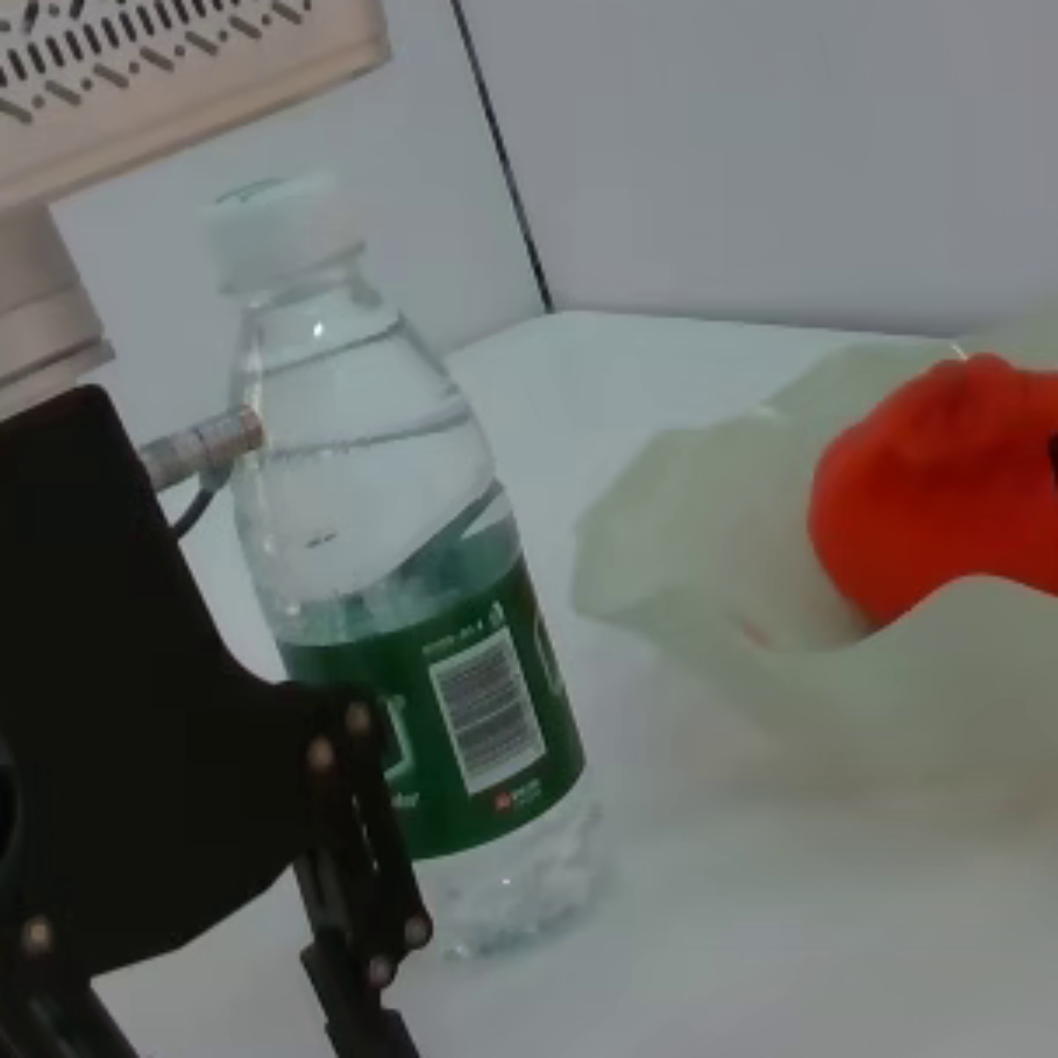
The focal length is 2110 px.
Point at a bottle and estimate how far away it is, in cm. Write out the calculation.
Location: (406, 612)
Endpoints: (271, 182), (505, 943)
Span in pixels = sqrt((505 - 271)^2 + (943 - 182)^2) = 796 px
True span ≈ 17.7 cm
Distance from the camera = focal length * true span / span in pixels = 2110 * 17.7 / 796 = 46.9 cm
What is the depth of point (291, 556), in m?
0.46
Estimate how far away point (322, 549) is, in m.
0.46
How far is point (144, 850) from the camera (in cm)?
33.4
